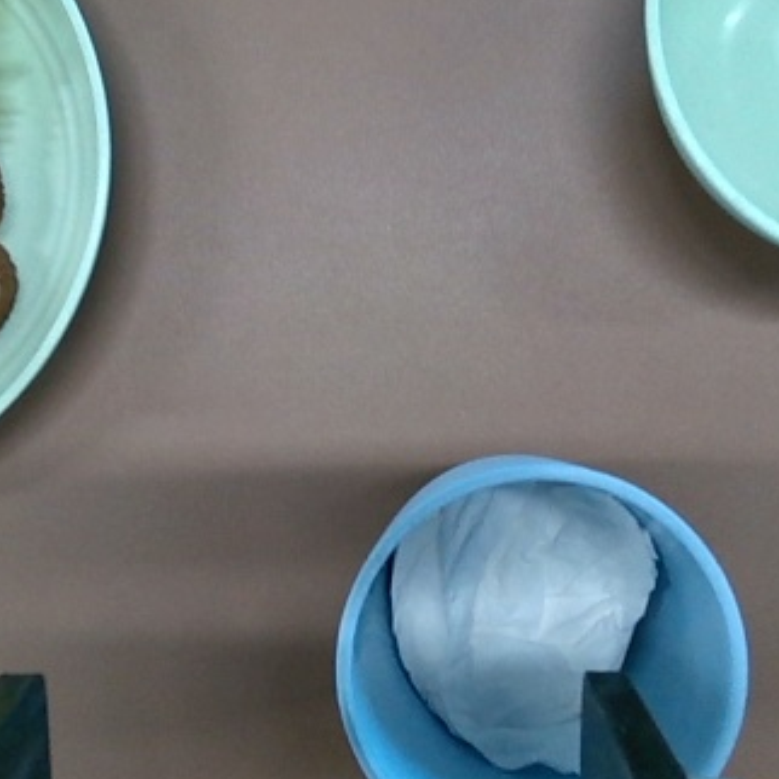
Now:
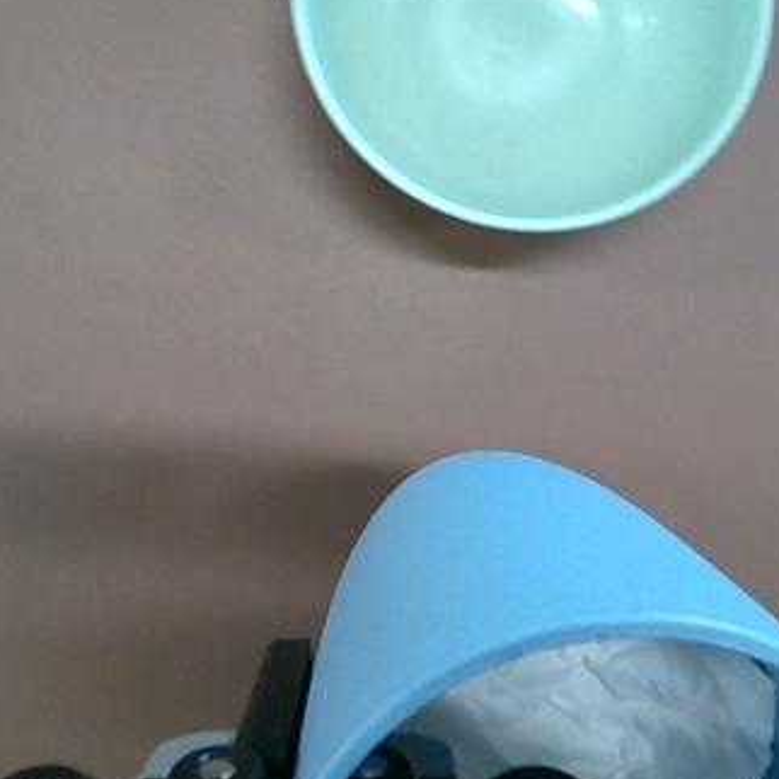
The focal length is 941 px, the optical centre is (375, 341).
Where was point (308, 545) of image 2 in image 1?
hidden
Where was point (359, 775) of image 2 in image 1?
on the gripper
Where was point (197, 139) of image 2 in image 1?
[518, 222]
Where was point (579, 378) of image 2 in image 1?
out of view
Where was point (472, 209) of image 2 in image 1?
out of view
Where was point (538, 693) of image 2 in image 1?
out of view
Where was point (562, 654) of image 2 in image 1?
out of view
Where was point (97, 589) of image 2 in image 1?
hidden
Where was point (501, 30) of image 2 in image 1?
out of view
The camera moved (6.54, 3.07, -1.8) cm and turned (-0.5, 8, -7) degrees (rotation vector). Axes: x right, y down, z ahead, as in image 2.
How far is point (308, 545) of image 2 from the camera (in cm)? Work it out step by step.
Match in image 1: hidden, so can't triangulate
Estimated depth ≈ 30.9 cm
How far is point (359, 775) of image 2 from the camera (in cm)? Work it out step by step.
Match in image 1: it moves with the camera, so can't triangulate
Estimated depth ≈ 11.6 cm
